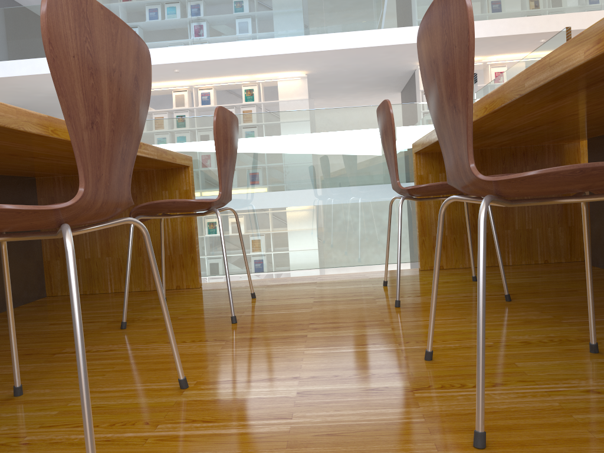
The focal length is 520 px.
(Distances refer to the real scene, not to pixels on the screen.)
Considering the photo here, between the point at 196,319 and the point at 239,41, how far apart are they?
6038 mm

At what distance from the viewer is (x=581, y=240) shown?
2.44m

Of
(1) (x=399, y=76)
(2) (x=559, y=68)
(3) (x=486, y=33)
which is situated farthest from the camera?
(1) (x=399, y=76)

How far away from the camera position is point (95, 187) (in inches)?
32.3

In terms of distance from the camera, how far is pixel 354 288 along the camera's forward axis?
2.14m

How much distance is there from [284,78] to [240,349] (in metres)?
7.26

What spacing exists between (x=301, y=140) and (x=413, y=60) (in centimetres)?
599

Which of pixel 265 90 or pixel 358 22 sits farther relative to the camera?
pixel 265 90

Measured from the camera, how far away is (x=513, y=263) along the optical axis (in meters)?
2.46

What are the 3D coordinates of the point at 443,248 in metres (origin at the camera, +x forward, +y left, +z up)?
(2.48, -0.67, -0.10)

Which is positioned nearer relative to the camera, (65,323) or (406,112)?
(65,323)

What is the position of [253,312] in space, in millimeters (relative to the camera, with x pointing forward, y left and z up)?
(1800, 165, -295)

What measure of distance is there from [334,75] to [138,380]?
26.0 ft

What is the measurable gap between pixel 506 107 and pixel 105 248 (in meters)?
1.87

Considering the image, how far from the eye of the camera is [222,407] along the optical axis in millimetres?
976

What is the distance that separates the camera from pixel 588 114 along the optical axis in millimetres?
1434

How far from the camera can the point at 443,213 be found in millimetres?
1094

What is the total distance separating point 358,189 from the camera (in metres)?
2.52

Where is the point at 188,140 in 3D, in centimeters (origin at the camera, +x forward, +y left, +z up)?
(249, 54, 41)

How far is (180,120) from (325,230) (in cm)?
87

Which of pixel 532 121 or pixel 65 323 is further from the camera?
pixel 65 323

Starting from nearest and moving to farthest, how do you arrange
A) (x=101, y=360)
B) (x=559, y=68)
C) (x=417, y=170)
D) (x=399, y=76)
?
(x=559, y=68) → (x=101, y=360) → (x=417, y=170) → (x=399, y=76)

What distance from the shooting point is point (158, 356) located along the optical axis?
1341mm
